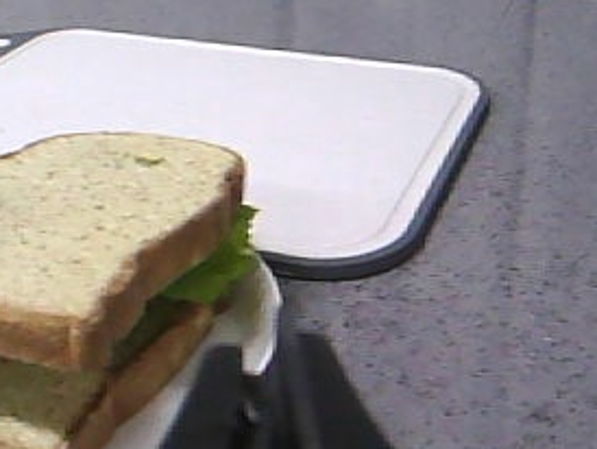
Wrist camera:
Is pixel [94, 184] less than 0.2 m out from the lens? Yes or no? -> No
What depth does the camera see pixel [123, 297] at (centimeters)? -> 32.6 cm
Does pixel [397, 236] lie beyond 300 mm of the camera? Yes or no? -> Yes
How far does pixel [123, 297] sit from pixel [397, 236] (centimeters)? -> 17.6 cm
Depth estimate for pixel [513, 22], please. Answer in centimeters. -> 74.4 cm
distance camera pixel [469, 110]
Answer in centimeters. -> 59.5 cm
